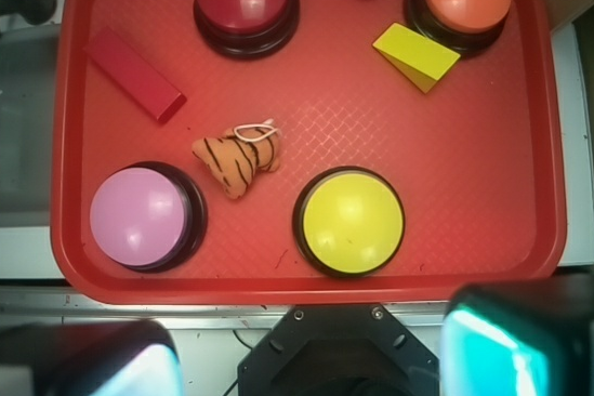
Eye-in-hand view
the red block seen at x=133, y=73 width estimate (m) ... 0.028
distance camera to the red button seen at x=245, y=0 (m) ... 0.255
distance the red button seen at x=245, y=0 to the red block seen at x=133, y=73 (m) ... 0.103
